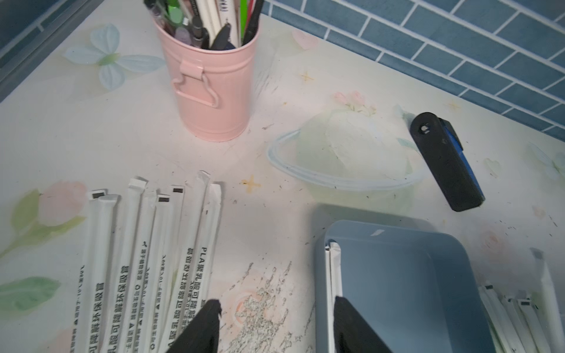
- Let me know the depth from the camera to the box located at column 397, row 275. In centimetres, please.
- ~25.0 centimetres
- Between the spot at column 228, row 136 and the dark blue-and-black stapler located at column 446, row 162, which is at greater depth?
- the dark blue-and-black stapler located at column 446, row 162
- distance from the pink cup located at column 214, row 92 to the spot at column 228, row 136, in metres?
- ~0.078 metres
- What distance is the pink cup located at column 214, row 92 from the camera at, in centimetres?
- ~18.6 centimetres
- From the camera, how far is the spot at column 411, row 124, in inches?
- ~13.9 inches
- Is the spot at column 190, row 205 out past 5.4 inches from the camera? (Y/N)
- Y
